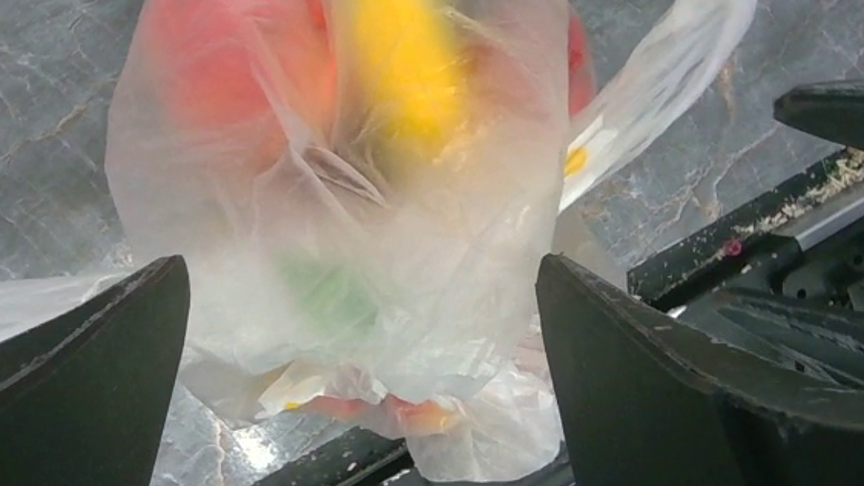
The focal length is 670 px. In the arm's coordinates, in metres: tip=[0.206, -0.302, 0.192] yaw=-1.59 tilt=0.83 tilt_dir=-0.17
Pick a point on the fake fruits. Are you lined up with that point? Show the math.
Fake fruits: at (232, 36)
Where the gripper would land if lowered straight down: (345, 252)
Offset right in the image: about -0.030 m
Offset up in the image: about 0.061 m
Image right, in the arm's axes = (cos(yaw), sin(yaw)) = (cos(-1.59), sin(-1.59)) = (-0.019, -1.000)
Image up, in the arm's axes = (-sin(yaw), cos(yaw)) = (1.000, -0.019)
Move = offset right * image right + offset up * image up = -0.030 * (-0.019, -1.000) + 0.061 * (1.000, -0.019) = (0.062, 0.029) m
New position = tip + move = (0.206, -0.302) + (0.062, 0.029) = (0.268, -0.273) m
Distance to move = sqrt(0.062^2 + 0.029^2) = 0.068 m
Lined up (within 0.02 m)? 0.068 >= 0.02, so no
